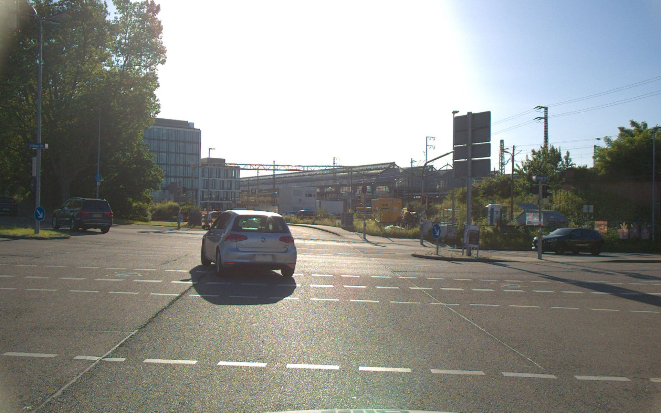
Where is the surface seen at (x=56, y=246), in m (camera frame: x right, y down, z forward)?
(-9.70, 1.44, 19.30)

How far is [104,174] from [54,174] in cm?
469

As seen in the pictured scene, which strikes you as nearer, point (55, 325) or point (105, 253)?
point (55, 325)

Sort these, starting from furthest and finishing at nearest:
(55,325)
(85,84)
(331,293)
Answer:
(85,84) → (331,293) → (55,325)

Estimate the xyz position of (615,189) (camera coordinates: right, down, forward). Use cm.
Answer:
(2397, -110, 4763)

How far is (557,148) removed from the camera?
71.5m

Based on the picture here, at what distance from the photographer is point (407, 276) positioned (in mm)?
13685

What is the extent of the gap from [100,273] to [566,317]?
9562 millimetres

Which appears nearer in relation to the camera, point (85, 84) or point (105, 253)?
point (105, 253)

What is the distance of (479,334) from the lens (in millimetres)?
7069

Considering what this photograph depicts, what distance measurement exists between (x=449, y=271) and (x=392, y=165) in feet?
120

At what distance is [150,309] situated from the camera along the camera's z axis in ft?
26.4

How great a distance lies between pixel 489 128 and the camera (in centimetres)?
2300

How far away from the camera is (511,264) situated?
65.0 feet

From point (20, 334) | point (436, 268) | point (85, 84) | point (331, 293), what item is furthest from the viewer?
point (85, 84)

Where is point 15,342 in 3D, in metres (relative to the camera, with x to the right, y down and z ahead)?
(-3.47, 1.44, 6.02)

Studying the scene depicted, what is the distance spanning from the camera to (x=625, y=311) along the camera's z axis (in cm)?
940

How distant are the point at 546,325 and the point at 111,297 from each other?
22.3 ft

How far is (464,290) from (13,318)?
7.92 metres

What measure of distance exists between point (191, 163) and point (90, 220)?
2022 centimetres

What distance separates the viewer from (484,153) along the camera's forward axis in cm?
2317

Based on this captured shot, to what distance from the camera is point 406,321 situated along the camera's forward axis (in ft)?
25.4

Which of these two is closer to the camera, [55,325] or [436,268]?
[55,325]
